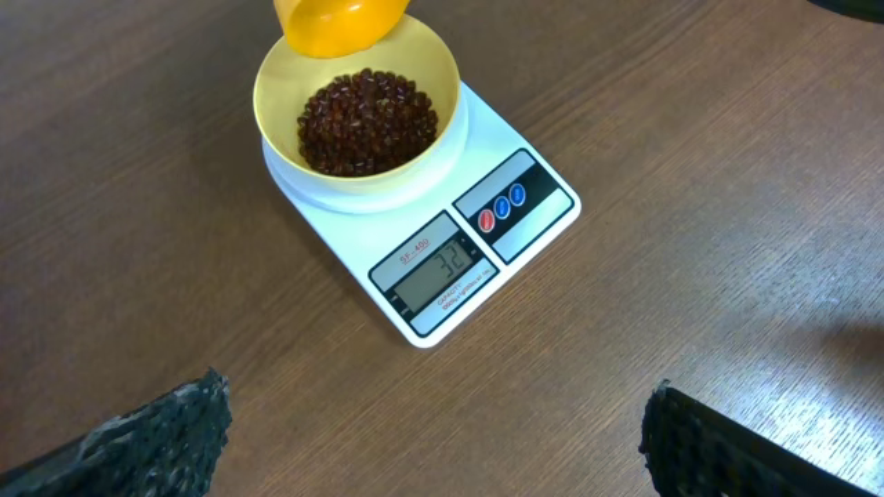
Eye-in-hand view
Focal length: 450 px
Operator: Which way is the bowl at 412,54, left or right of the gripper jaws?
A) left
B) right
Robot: A
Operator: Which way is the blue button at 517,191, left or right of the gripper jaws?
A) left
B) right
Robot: B
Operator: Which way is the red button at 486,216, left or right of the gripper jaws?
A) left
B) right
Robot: B
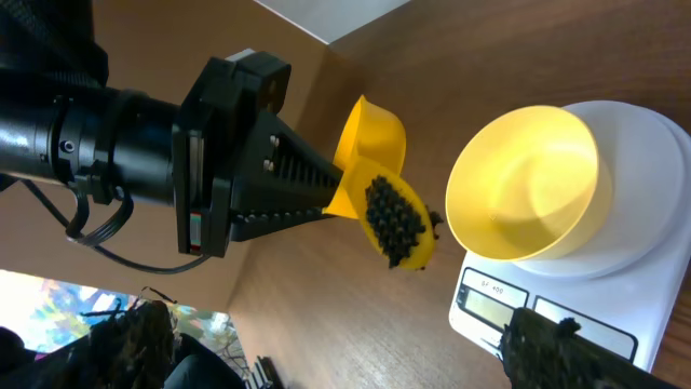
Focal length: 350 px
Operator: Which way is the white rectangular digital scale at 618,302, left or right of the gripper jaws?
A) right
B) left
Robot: A
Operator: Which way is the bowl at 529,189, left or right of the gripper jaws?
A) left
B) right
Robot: B
